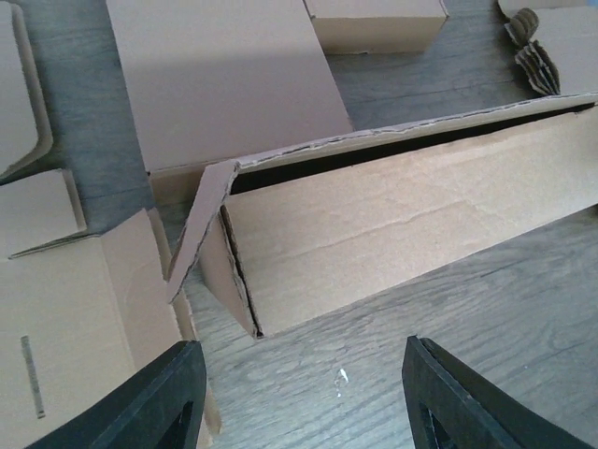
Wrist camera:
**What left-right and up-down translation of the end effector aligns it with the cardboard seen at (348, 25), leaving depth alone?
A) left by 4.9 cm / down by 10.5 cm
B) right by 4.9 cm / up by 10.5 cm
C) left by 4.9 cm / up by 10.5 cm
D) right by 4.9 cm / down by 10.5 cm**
B

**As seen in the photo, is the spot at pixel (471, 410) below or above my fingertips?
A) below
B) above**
A

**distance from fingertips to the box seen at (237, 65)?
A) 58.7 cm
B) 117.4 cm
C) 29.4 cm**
C

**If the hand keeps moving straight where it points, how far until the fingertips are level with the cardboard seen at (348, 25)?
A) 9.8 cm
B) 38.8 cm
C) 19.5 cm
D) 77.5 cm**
B

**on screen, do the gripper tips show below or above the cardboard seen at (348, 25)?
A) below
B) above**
A

